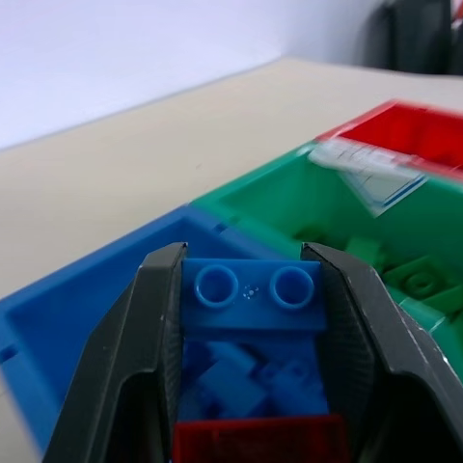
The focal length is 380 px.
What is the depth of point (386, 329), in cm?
6.2
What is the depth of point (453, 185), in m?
0.22
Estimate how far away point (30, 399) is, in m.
0.12
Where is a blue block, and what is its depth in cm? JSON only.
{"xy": [243, 301], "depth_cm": 8.3}
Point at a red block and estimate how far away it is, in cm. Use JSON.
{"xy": [312, 439], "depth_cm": 7.2}
